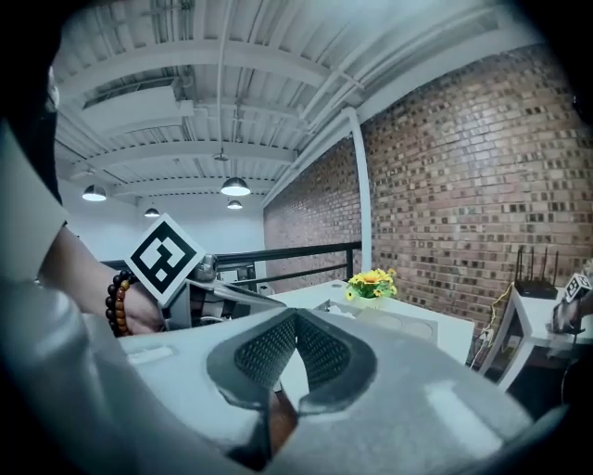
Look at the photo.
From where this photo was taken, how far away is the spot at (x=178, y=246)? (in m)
It's about 0.109 m away.

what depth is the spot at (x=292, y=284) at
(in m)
3.461 m, roughly.

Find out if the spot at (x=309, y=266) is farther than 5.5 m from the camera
No

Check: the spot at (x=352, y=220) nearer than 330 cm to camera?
Yes

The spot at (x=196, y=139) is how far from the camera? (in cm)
About 195.7 cm.

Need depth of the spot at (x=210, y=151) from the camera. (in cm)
The depth is 209.9 cm.

